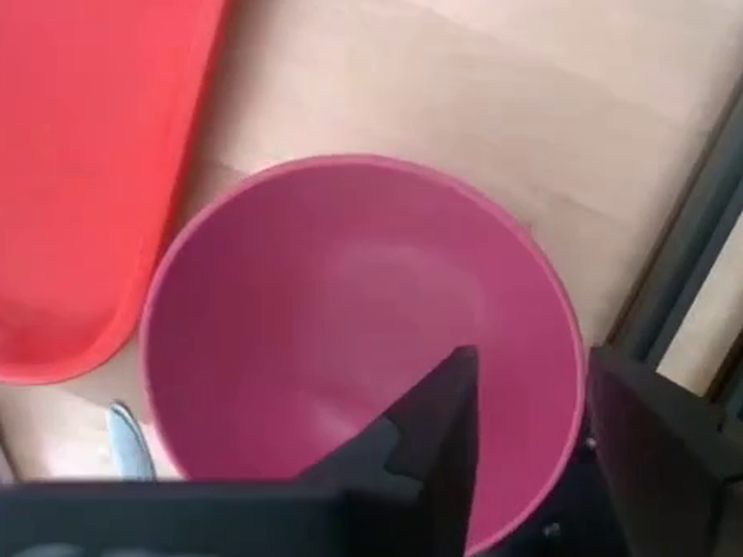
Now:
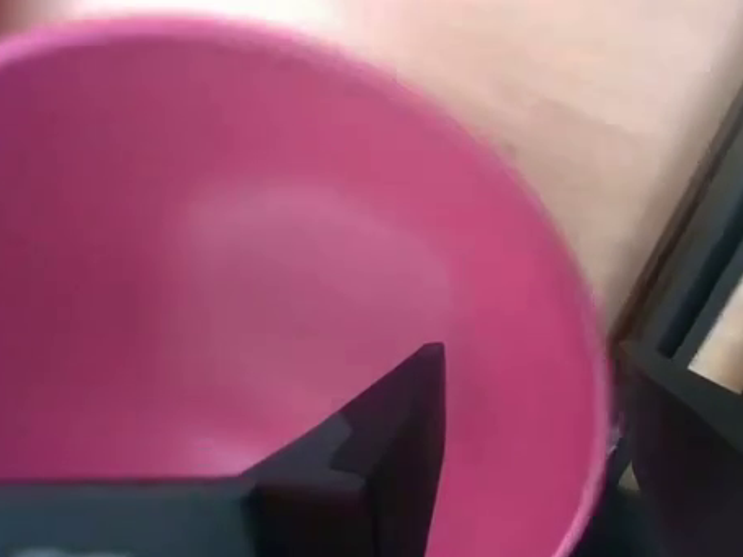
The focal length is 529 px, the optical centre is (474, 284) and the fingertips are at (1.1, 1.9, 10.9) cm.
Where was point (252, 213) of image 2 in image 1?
[362, 264]
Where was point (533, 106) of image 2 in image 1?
[550, 199]
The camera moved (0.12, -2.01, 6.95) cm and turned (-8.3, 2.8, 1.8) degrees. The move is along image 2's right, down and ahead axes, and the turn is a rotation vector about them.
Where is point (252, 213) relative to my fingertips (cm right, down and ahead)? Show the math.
In image 1: (362, 264)
Lens distortion: small
Corrected for the turn = (362, 264) rotated by (8.3, -2.8, -1.8) degrees = (331, 190)
Shift in x = 331 − 252 = 79 px
Pixels from centre = 331 − 474 = -143 px
Depth = (focal length × move right − pixels from centre × move ahead) / shift = (529 × 0.12 − (-143) × 6.95) / 79 = (63.48 − (-993.85)) / 79 = 1057.33 / 79 = 13.4 cm
Right of the camera = (x − centre x) × depth / focal length = (252 − 474) × 13.4 / 529 = -5.6 cm
Down from the camera = (y − centre y) × depth / focal length = (213 − 284) × 13.4 / 529 = -1.8 cm
Offset = (right, down, depth) − fingertips = (-5.6, -1.8, 13.4) − (1.1, 1.9, 10.9) = (-6.7, -3.7, 2.5) cm
Is that point where the fingertips would close? no
